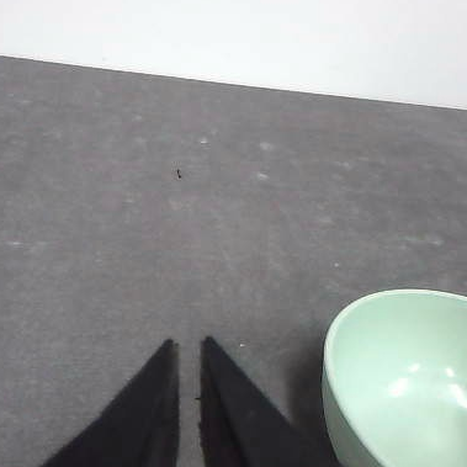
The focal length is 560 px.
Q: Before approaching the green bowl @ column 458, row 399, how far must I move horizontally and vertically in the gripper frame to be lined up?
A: Right by 13.7 centimetres, down by 11.7 centimetres
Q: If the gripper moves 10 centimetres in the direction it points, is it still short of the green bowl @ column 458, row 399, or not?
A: Yes
